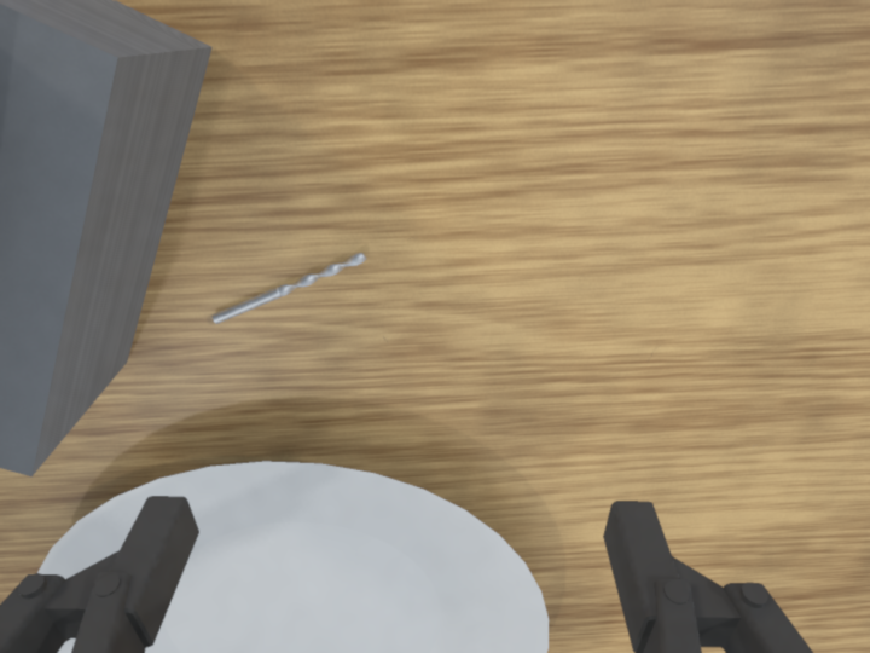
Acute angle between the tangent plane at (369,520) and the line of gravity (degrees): 73
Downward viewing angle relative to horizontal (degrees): 62
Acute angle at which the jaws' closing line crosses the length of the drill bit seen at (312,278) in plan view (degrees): 23
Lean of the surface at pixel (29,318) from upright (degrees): 90
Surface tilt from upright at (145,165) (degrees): 0
